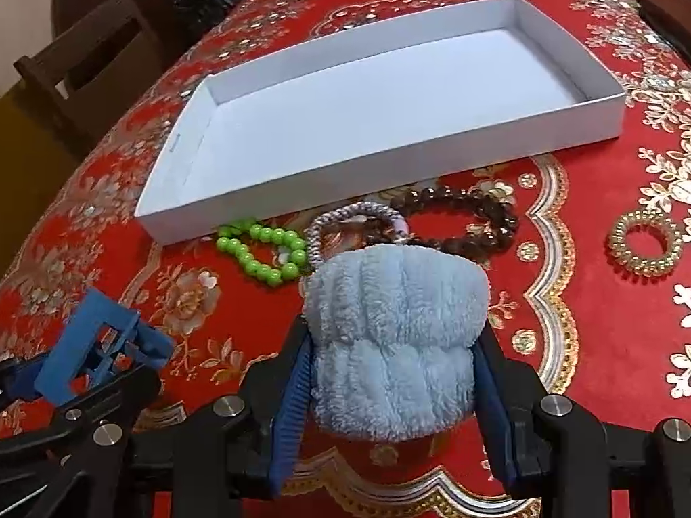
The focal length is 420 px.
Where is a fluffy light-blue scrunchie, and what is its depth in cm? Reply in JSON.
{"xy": [396, 318], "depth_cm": 9.9}
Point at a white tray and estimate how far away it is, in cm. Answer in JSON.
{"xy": [422, 95], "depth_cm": 32.0}
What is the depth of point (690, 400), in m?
0.128
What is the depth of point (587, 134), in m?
0.237
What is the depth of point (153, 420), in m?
0.183
